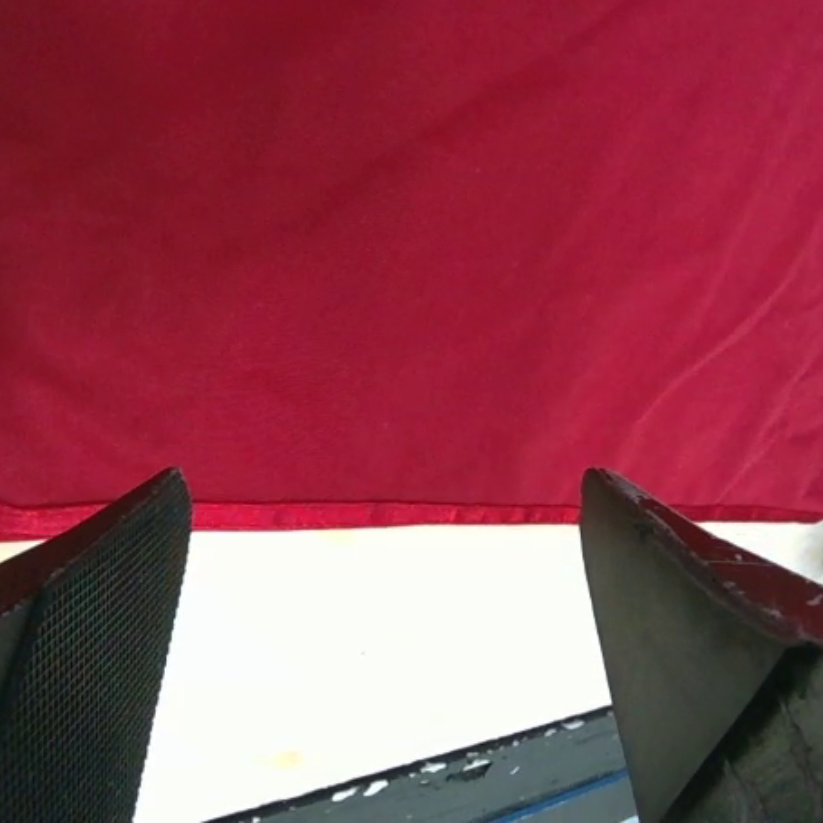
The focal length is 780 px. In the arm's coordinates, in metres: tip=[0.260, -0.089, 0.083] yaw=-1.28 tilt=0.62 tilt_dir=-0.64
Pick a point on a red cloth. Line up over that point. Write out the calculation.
Red cloth: at (397, 234)
Spot straight below the gripper: (250, 345)
Offset right in the image: about 0.044 m
Offset up in the image: about 0.023 m
Image right, in the arm's axes = (cos(yaw), sin(yaw)) = (cos(-1.28), sin(-1.28)) = (0.287, -0.958)
Image up, in the arm's axes = (-sin(yaw), cos(yaw)) = (0.958, 0.287)
Move = offset right * image right + offset up * image up = 0.044 * (0.287, -0.958) + 0.023 * (0.958, 0.287) = (0.035, -0.036) m
Target = tip + move = (0.260, -0.089) + (0.035, -0.036) = (0.295, -0.125) m
Length of the move = sqrt(0.035^2 + (-0.036)^2) = 0.050 m
Lined up already (within 0.02 m)? 0.050 >= 0.02, so no
